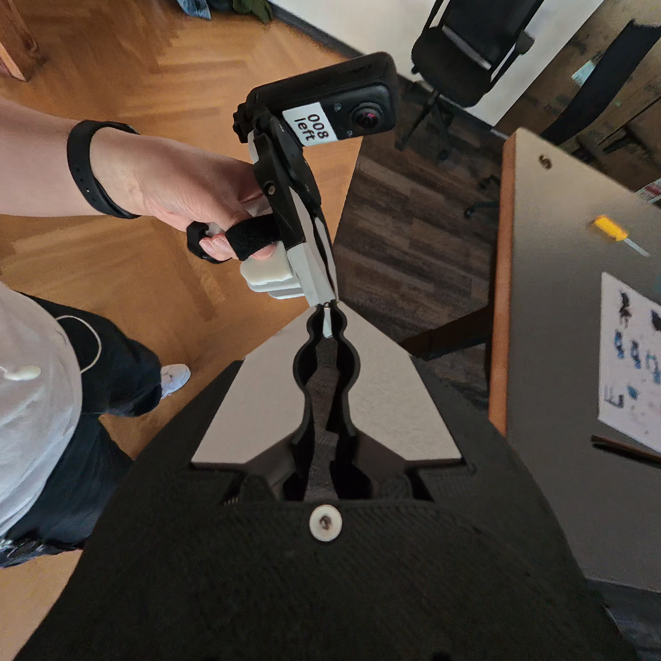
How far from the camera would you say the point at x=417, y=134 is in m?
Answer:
2.13
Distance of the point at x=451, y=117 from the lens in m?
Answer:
2.21
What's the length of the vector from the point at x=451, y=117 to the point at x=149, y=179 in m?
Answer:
2.79
